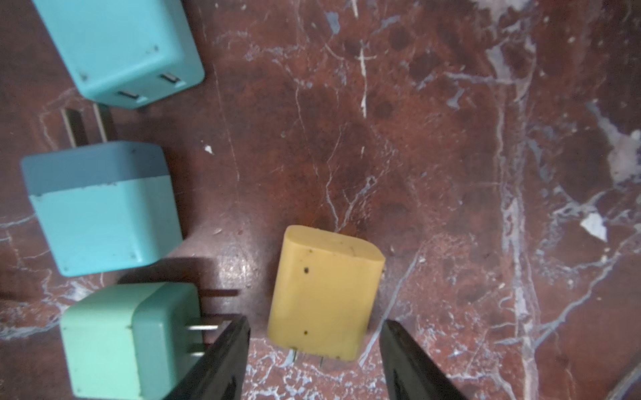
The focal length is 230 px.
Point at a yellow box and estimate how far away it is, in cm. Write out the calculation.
Location: (330, 267)
Opposite edges: (275, 282), (372, 304)
Size in the image = sqrt((372 - 275)^2 + (304 - 282)^2) = 99 px
Real size ≈ 4.1 cm
Depth = focal length * real size / size in the image = 230 * 4.1 / 99 = 9.5 cm
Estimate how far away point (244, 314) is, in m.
0.119
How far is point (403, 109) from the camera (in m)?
0.105
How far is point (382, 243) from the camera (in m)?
0.114
